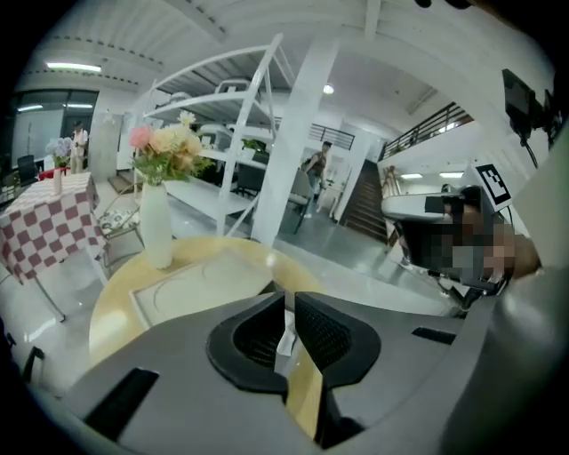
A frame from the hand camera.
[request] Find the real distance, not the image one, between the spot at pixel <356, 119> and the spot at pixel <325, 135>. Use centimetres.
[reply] 168.8cm.
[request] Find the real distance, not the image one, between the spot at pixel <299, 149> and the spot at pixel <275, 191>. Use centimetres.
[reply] 45.6cm.
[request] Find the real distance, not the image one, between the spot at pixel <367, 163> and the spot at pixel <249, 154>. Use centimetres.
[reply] 652.1cm.
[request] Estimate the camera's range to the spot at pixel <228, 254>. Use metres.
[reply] 0.307m.
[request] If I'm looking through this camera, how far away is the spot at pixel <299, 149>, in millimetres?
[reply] 1153mm.
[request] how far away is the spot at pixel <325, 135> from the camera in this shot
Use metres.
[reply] 5.583m.
